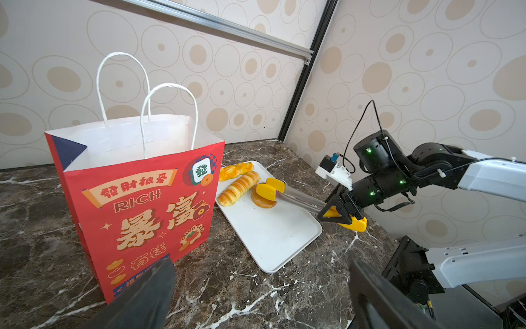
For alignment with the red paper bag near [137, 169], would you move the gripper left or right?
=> left
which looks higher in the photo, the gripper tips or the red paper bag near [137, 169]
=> the red paper bag near [137, 169]
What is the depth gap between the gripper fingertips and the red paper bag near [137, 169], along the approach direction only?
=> roughly 133 mm
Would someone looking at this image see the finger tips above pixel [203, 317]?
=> yes
